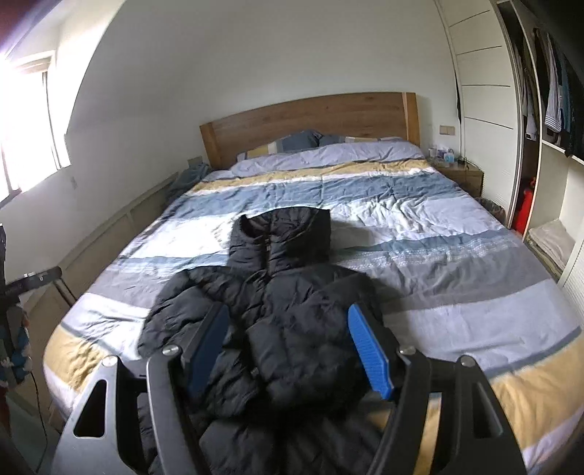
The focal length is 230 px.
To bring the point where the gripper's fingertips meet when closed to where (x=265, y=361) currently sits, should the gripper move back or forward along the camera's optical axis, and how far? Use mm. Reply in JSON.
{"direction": "forward", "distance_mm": 167}

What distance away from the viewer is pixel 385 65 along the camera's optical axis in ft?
4.046

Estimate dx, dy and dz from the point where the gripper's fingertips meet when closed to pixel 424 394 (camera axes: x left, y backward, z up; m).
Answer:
(-0.041, 0.080, -0.010)

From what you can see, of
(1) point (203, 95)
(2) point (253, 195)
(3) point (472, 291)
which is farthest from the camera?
(1) point (203, 95)

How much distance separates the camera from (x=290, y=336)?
0.322 m

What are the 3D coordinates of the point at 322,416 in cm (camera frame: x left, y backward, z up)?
(-4.6, -24.2, -23.6)

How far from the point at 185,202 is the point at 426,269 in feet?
4.440

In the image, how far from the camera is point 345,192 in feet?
3.181

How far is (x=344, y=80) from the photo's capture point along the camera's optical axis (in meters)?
1.382

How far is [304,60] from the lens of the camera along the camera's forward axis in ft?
4.388

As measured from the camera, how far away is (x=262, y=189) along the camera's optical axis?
46.94 inches

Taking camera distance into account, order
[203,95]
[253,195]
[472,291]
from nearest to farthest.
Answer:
[472,291], [253,195], [203,95]

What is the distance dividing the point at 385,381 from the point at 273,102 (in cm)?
195.8

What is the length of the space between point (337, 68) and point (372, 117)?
50.0cm

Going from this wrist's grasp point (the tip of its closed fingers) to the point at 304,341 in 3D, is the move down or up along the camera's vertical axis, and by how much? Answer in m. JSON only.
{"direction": "down", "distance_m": 0.106}

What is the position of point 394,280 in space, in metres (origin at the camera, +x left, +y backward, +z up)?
(-0.246, -0.480, -0.080)

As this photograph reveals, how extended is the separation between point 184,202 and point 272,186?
59.9cm

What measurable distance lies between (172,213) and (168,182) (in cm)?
97.4

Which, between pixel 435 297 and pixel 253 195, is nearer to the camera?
pixel 435 297

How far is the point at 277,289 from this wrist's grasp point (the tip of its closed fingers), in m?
0.363

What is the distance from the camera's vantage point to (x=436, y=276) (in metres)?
0.446

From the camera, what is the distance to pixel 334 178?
115.8 centimetres

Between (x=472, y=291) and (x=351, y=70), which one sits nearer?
(x=472, y=291)

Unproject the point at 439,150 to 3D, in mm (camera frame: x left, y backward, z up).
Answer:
(-1273, -1458, 809)

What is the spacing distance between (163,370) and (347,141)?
175.3cm

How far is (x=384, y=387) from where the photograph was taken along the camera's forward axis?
0.062m

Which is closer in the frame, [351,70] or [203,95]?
[351,70]
